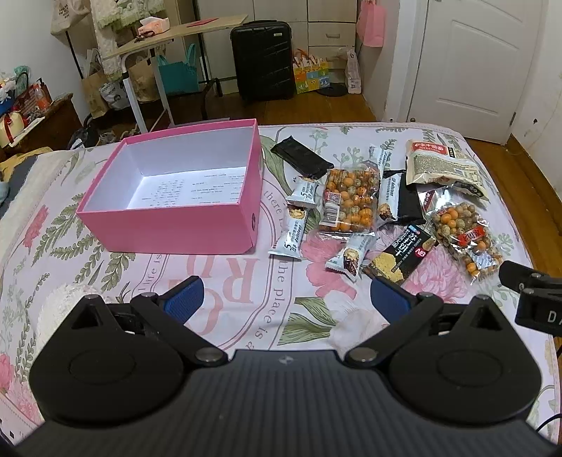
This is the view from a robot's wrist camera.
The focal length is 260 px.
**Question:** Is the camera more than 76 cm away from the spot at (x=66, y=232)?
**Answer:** no

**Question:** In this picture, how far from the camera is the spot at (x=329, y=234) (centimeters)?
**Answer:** 39.4

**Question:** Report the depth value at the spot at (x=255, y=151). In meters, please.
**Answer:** 0.405

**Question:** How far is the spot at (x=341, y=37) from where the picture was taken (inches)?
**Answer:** 59.0

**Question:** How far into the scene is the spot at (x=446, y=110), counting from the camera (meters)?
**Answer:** 1.241

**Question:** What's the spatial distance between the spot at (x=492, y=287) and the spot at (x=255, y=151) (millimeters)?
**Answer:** 442

